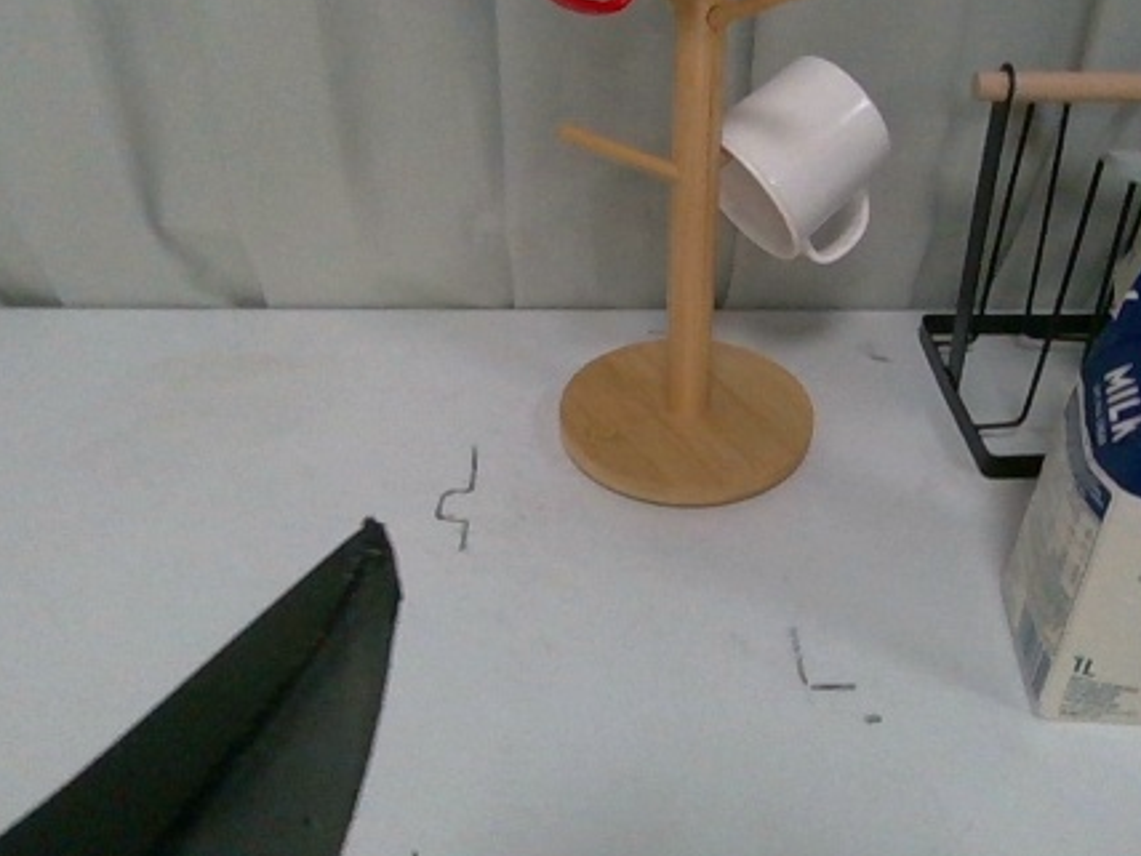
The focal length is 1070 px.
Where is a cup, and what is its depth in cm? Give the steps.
Location: (803, 140)
Opposite edges: (741, 229), (871, 99)
Apparent span = sqrt((871 - 741)^2 + (229 - 99)^2) = 184 px
True span: about 8.7 cm
Distance from the camera = focal length * true span / apparent span = 1070 * 8.7 / 184 = 50.6 cm
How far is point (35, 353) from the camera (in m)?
0.588
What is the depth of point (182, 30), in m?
0.517
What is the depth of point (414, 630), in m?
0.424
